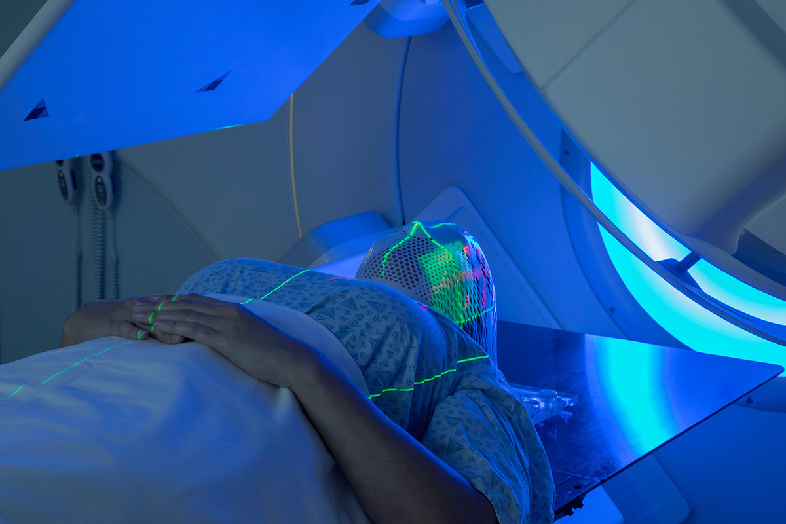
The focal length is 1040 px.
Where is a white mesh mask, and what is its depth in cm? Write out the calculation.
Location: (439, 274)
Edge pixels: (384, 236), (495, 315)
Apparent size = √((495 - 384)² + (315 - 236)²) = 136 px
True size ≈ 26.5 cm
Depth = focal length × true size / apparent size = 1040 × 26.5 / 136 = 202.6 cm
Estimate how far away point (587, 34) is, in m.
1.295
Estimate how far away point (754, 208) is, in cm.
126.1
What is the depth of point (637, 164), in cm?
128.9
